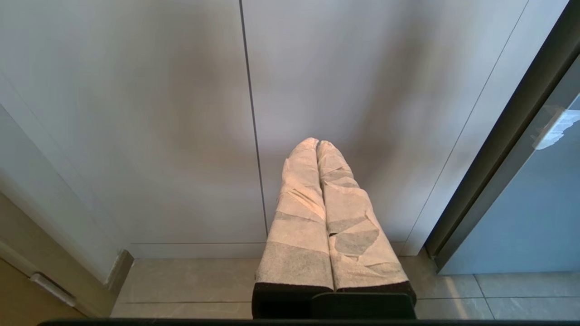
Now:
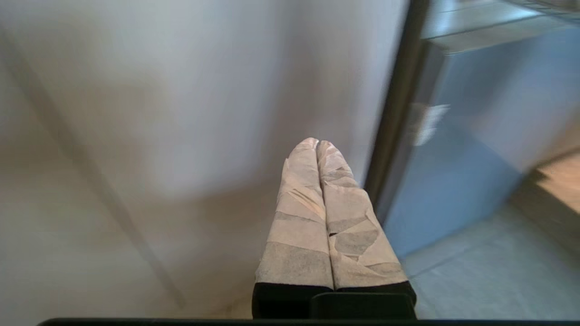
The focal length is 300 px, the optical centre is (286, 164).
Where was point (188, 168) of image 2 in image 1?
[321, 113]
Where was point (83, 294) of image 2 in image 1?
[213, 193]
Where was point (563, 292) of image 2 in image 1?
out of view
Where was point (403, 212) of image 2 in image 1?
[498, 220]
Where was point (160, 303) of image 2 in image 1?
[256, 227]
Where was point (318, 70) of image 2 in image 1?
[457, 53]
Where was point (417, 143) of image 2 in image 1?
[538, 146]
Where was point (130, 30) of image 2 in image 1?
out of view
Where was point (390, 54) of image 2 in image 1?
[536, 51]
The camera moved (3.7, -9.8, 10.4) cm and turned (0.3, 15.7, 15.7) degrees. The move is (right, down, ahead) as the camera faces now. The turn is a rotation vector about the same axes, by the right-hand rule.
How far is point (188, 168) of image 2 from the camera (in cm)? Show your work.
In image 1: (321, 113)
Lens distortion: small
With the camera's turn undone = (321, 113) rotated by (-0.3, -15.7, -15.7) degrees = (224, 118)
Shift in y = 118 − 168 = -50 px
Pixels from centre = 118 − 164 = -46 px
Depth = (focal length × move down − pixels from centre × move ahead) ÷ shift = (300 × (-9.8) − (-46) × 10.4) ÷ (-50) = (-2940 − (-478.4)) ÷ (-50) = -2461.6 ÷ (-50) = 49.2 cm
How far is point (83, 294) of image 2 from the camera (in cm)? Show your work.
In image 1: (213, 193)
Lens distortion: small
With the camera's turn undone = (213, 193) rotated by (-0.3, -15.7, -15.7) degrees = (131, 231)
Shift in y = 231 − 294 = -63 px
Pixels from centre = 231 − 164 = 67 px
Depth = (focal length × move down − pixels from centre × move ahead) ÷ shift = (300 × (-9.8) − 67 × 10.4) ÷ (-63) = (-2940 − 696.8) ÷ (-63) = -3636.8 ÷ (-63) = 57.7 cm
